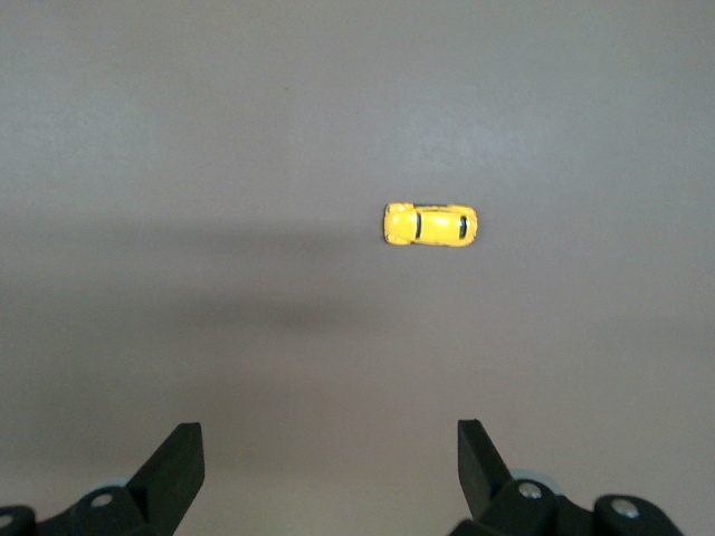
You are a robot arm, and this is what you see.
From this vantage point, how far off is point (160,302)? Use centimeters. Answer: 54.2 cm
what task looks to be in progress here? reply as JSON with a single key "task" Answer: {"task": "gripper approaching a small yellow toy car, probably to pick it up"}
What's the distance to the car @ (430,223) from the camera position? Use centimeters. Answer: 46.5 cm
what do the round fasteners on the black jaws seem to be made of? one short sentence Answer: They look like they're made of metal.
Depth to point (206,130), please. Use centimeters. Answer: 50.0 cm
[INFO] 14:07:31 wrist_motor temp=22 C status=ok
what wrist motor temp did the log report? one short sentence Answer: The log reported a wrist motor temp of 22 C.
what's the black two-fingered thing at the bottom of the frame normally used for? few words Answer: gripping and picking up objects
